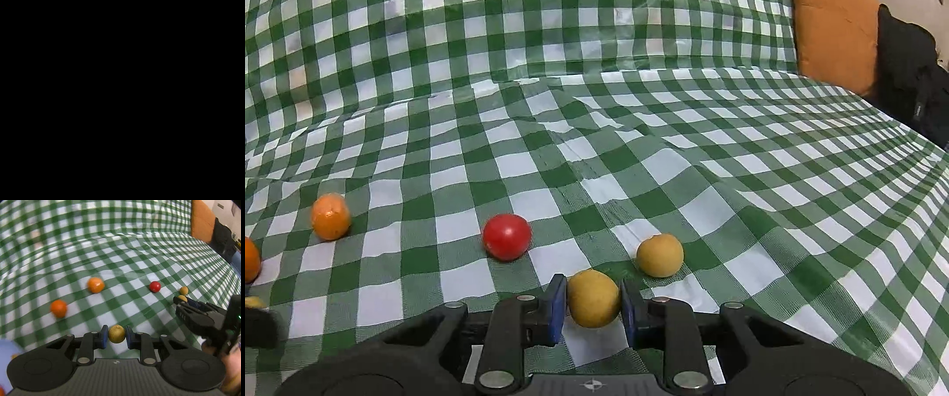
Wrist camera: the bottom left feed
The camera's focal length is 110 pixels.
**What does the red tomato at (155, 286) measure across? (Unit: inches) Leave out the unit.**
1.2

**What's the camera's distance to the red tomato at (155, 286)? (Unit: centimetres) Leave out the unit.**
27.0

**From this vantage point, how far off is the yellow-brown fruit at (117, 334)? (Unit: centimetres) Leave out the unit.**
12.5

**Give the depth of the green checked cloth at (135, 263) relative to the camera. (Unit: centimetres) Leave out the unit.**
33.4

